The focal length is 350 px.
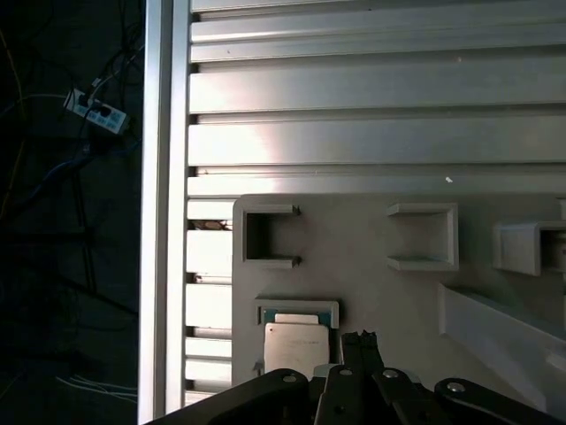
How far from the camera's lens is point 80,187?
3.888 ft

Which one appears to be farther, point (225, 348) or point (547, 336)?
point (225, 348)

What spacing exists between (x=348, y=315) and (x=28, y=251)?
4.422ft

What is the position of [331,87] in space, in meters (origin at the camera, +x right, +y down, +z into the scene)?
(0.036, -0.094, 0.250)

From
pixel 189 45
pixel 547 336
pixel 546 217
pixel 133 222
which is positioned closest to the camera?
pixel 547 336

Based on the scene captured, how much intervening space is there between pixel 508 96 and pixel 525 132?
2.7 cm

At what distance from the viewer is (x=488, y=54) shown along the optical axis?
23.6 centimetres

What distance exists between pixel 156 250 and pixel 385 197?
0.170 metres

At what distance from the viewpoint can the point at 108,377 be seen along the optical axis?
1.170m

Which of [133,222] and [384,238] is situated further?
[133,222]

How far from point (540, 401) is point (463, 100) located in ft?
0.613

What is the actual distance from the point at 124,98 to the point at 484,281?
122.5 centimetres

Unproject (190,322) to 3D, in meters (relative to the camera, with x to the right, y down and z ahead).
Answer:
(-0.067, 0.076, 0.258)

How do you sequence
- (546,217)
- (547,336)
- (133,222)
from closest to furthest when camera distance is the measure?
(547,336) → (546,217) → (133,222)

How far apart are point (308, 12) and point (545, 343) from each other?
9.71 inches

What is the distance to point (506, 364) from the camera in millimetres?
152

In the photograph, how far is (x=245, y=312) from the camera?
0.249 meters

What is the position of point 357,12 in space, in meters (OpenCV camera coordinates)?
(0.055, -0.148, 0.250)

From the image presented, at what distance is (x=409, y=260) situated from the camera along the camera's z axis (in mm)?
206

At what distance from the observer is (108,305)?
1.172 meters

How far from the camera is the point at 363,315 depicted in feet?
0.777

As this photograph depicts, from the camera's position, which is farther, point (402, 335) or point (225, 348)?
point (225, 348)

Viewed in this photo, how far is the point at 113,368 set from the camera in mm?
1167
